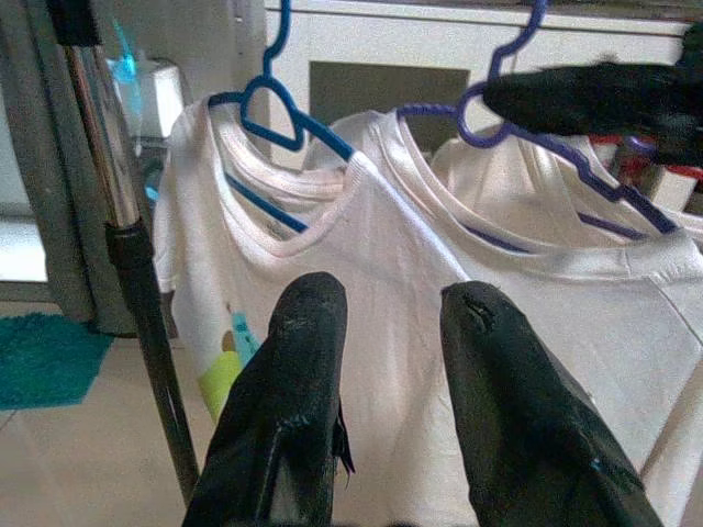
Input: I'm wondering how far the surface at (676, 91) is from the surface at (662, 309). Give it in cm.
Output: ~13.5 centimeters
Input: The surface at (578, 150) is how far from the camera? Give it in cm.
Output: ~30.9 centimeters
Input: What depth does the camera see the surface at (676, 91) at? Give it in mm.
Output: ~177 millimeters
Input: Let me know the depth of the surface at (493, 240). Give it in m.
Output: ~0.295 meters
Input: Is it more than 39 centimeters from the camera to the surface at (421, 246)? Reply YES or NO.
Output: NO
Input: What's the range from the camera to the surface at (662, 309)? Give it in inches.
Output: ~10.1 inches
